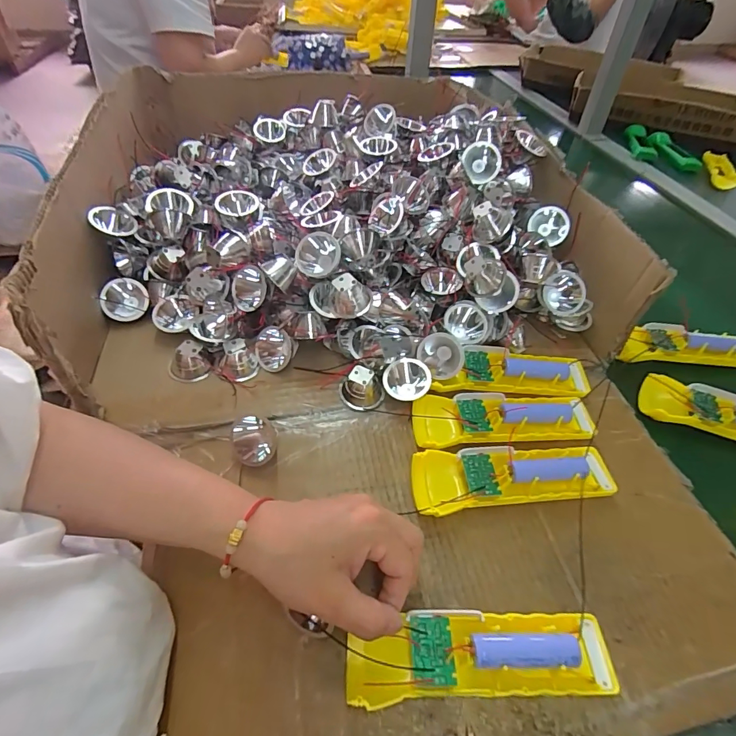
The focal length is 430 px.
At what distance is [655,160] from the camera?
29.58 inches

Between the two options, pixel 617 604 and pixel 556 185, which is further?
pixel 556 185

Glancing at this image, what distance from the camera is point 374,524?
0.837 feet

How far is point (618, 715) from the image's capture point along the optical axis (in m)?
0.258

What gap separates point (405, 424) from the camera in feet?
1.288

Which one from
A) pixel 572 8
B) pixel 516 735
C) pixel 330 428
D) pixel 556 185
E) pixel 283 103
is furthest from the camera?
pixel 572 8

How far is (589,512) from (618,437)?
82 millimetres

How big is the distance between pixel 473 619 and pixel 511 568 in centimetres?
5.6

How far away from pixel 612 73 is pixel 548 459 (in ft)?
2.565

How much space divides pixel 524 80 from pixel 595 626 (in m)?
1.138

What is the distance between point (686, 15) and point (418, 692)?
1326 mm

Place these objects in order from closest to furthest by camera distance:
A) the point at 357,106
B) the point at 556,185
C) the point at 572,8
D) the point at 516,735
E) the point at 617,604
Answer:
the point at 516,735
the point at 617,604
the point at 556,185
the point at 357,106
the point at 572,8

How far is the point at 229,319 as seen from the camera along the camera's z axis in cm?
40.1

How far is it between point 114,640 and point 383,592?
0.144 metres

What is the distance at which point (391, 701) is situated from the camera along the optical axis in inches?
9.69

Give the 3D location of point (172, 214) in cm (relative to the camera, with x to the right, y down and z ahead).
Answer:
(-18.4, -14.6, 40.4)

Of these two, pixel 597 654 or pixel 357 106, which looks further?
pixel 357 106

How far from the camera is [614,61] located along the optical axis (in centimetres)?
73.4

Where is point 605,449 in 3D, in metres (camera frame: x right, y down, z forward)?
(0.210, 0.072, 0.376)

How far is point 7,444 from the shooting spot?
0.243 metres

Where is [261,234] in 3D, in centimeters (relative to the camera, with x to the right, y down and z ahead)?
(-9.9, -12.6, 40.0)

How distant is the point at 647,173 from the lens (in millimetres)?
775

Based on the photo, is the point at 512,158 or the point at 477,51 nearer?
the point at 512,158
